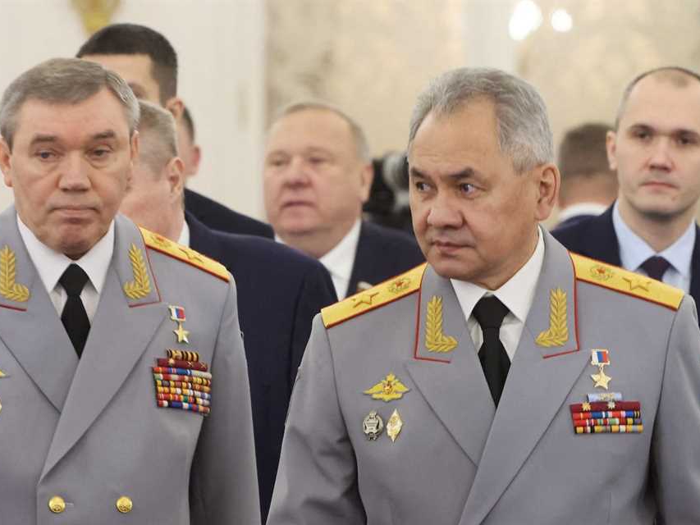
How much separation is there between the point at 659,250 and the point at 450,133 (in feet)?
9.84

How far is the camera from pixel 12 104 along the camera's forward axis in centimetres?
568

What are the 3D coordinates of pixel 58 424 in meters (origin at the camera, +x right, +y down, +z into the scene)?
(-0.45, 0.25, 5.41)

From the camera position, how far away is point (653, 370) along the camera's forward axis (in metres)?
5.28

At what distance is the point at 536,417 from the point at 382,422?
241mm

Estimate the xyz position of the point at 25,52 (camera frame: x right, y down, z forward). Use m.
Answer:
(-1.61, -1.04, 17.26)

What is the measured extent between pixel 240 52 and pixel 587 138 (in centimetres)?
692

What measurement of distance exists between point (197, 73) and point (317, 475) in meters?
12.2

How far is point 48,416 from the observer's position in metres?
5.46

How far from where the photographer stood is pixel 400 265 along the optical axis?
958 cm

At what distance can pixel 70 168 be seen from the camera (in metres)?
5.55

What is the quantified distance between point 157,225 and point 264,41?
35.0ft

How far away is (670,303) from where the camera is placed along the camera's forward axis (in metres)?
5.39

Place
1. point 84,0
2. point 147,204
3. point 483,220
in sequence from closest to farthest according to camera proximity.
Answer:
point 483,220
point 147,204
point 84,0

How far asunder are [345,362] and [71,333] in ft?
1.66

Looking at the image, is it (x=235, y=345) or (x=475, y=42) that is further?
(x=475, y=42)

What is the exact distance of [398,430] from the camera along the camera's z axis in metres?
5.26

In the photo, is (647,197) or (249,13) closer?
(647,197)

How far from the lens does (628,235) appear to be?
8.21 m

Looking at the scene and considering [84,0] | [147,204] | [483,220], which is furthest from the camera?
[84,0]

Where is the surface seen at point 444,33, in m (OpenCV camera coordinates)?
(0.48, -1.17, 17.73)

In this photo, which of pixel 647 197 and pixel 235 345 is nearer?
pixel 235 345

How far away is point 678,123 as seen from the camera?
27.6 ft
